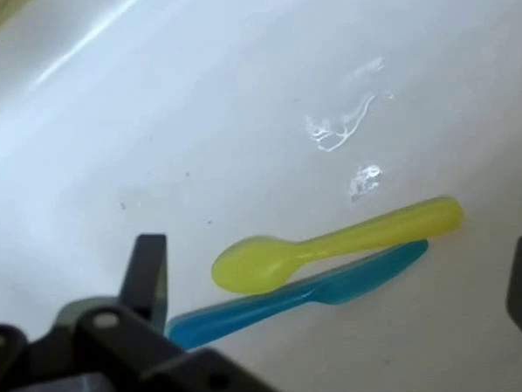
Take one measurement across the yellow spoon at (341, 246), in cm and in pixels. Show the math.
Actual size ≈ 15.8 cm
Edge pixels: (212, 274), (461, 221)
Apparent size = sqrt((461 - 212)^2 + (274 - 221)^2) = 255 px
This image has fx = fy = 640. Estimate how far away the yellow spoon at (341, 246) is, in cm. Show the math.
Distance from the camera = focal length * actual size / apparent size = 640 * 15.8 / 255 = 39.7 cm
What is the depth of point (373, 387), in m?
0.444
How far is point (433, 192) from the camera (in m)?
0.392
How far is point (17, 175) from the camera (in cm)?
35.4
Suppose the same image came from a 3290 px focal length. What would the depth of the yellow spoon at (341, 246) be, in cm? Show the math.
Distance from the camera = focal length * actual size / apparent size = 3290 * 15.8 / 255 = 203.9 cm
